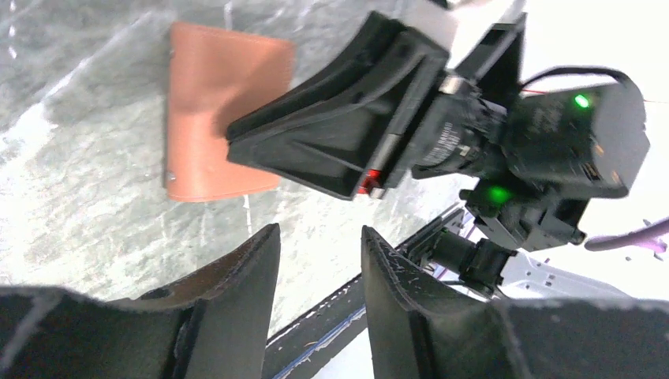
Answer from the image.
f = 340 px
do i go right to grab the brown wallet seen at x=230, y=66? Yes or no?
no

If we only count the gripper's forward direction, how far is the brown wallet seen at x=230, y=66 from the fingertips? Answer in a sentence.
Moving straight along its axis, the tool tip reaches the level of the brown wallet seen at x=230, y=66 after 10.3 cm.

